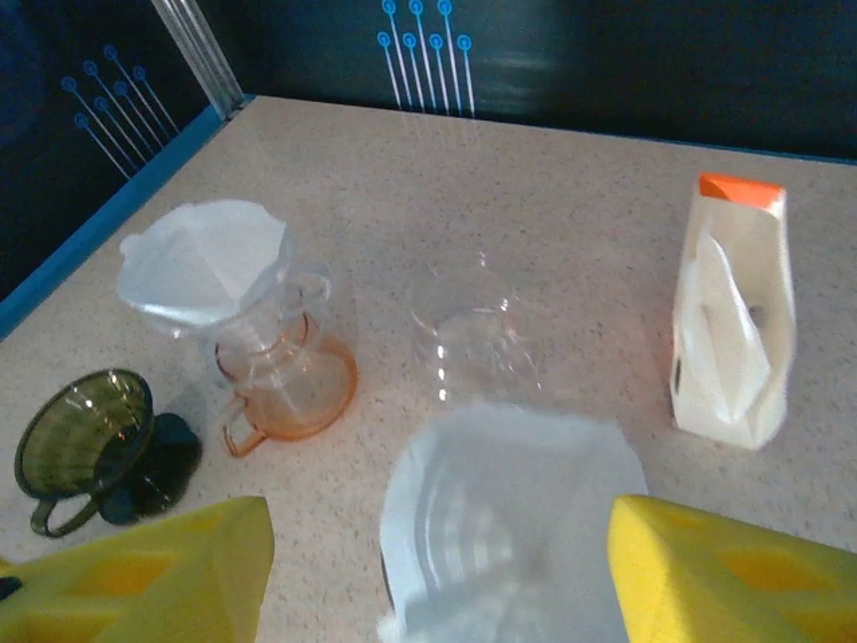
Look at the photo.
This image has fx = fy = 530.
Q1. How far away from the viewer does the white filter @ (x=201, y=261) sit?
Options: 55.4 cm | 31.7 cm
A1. 31.7 cm

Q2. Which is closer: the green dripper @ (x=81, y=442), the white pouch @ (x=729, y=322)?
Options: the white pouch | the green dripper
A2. the white pouch

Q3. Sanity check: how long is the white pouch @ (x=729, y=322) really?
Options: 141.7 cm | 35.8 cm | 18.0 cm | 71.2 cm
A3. 18.0 cm

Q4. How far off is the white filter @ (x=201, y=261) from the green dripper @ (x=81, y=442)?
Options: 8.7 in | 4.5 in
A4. 8.7 in

